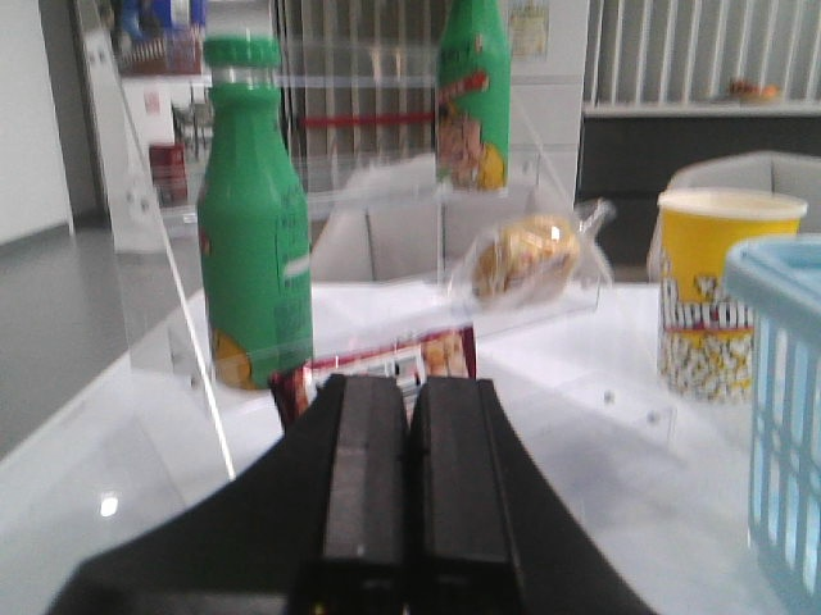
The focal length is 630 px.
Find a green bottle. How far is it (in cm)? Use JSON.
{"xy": [252, 208], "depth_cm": 35.8}
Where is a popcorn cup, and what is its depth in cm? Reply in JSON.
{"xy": [706, 336], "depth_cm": 56.9}
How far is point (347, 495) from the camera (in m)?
0.079
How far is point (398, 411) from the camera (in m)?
0.103
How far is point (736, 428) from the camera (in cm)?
54.2
